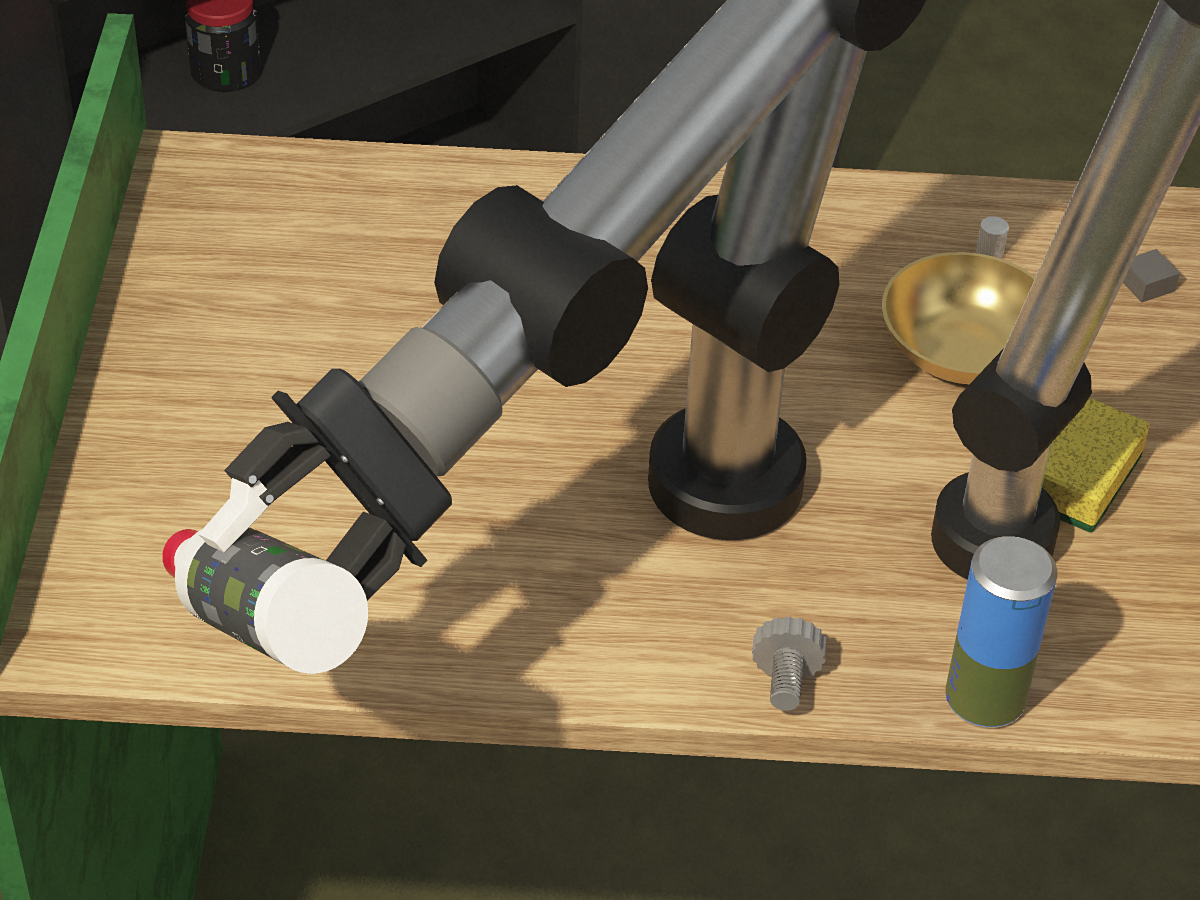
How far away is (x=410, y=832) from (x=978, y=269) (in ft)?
3.196

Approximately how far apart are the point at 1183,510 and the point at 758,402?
1.081 ft

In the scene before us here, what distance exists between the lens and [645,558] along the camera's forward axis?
1735 millimetres

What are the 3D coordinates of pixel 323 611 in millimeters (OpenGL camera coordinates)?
(-144, -84, -1313)

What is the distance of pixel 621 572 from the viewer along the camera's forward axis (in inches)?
67.92

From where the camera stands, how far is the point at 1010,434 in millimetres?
1628

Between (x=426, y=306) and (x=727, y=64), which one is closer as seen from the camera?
(x=727, y=64)

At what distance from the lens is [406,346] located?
4.620ft

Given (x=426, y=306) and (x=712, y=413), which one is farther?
(x=426, y=306)

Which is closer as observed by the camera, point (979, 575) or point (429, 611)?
point (979, 575)

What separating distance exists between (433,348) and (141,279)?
0.580 metres

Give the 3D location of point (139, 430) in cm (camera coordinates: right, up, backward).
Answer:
(-32.9, 1.4, -180.5)

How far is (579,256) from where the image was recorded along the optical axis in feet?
4.626

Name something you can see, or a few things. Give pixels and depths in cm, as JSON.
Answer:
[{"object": "bottle", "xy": [271, 597], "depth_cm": 129.7}, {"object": "bowl", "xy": [954, 311], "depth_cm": 191.2}]

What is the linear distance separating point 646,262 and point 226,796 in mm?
922

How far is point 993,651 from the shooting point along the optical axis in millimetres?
1583

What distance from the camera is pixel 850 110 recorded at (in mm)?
3426

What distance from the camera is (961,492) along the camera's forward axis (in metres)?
1.740
